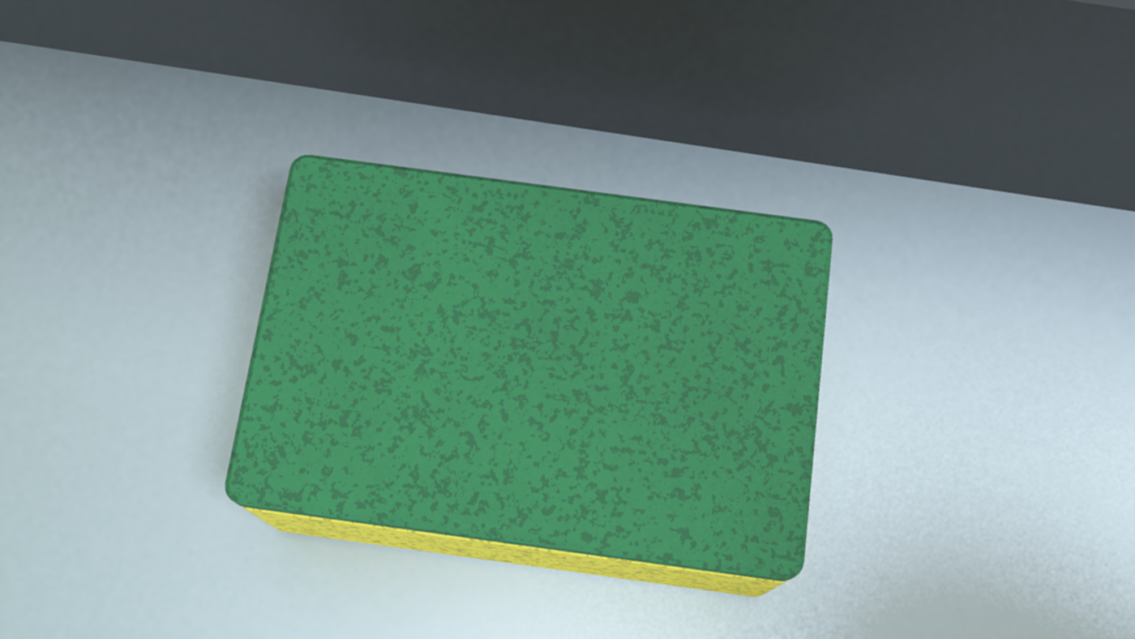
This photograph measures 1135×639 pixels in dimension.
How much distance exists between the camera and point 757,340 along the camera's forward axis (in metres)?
0.231

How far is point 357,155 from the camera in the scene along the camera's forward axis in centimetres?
28.2

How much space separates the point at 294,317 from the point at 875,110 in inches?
4.43

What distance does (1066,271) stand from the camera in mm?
276

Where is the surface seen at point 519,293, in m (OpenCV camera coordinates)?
(-0.008, -0.004, 0.233)

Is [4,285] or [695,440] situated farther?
[4,285]

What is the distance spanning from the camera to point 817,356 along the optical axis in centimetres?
23.0

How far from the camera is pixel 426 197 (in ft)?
0.780

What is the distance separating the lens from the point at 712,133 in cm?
27.6

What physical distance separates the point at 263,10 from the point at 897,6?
0.116m

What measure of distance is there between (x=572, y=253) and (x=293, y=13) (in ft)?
0.236

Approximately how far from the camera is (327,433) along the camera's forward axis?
22.6cm

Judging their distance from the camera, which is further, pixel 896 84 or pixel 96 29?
pixel 96 29

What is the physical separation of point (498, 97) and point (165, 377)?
3.39 inches

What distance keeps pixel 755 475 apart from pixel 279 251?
8.9cm

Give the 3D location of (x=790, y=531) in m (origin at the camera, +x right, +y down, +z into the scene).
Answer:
(0.036, 0.034, 0.222)

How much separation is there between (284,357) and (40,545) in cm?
7.1

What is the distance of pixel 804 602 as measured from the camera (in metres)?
0.258

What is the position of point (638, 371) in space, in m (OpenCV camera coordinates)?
(0.012, 0.009, 0.229)

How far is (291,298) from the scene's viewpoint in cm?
23.3

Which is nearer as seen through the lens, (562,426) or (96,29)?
(562,426)
